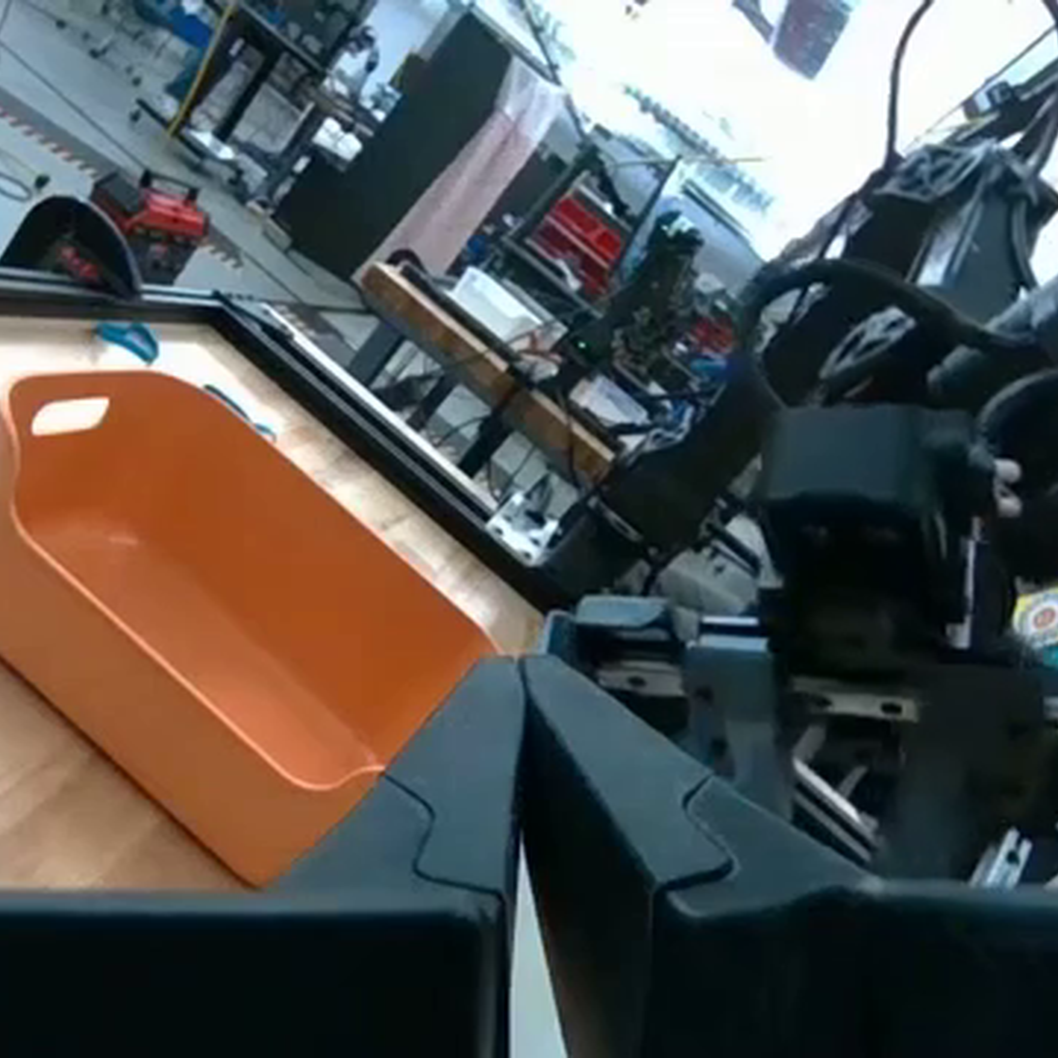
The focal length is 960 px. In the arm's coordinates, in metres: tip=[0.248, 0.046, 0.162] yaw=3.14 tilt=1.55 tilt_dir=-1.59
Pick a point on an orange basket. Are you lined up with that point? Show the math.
Orange basket: pixel (213, 618)
Going straight down, the gripper lands: below the image
Gap right in the image: about -0.010 m
Gap up in the image: about 0.295 m
Image right, in the arm's axes = (cos(yaw), sin(yaw)) = (cos(3.14), sin(3.14)) = (-1.000, 0.002)
Image up, in the arm's axes = (-sin(yaw), cos(yaw)) = (-0.002, -1.000)
Move = gap right * image right + gap up * image up = -0.010 * (-1.000, 0.002) + 0.295 * (-0.002, -1.000) = (0.009, -0.295) m
New position = tip + move = (0.248, 0.046) + (0.009, -0.295) = (0.257, -0.249) m
Distance to move = sqrt(0.009^2 + (-0.295)^2) = 0.295 m
Lined up (within 0.02 m)? 0.295 >= 0.02, so no
